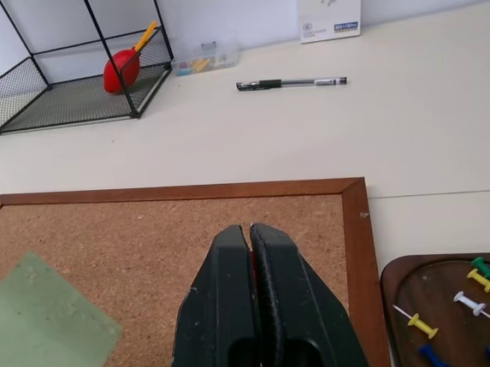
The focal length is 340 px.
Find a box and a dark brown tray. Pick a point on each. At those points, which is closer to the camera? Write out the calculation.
Box: at (323, 19), depth ≈ 49.4 cm
Dark brown tray: at (422, 284), depth ≈ 19.4 cm
Depths: 19.4 < 49.4
Answer: dark brown tray
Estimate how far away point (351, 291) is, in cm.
20.0
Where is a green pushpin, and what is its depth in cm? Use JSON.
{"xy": [477, 263], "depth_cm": 19.3}
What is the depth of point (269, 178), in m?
0.30
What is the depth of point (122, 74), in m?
0.48
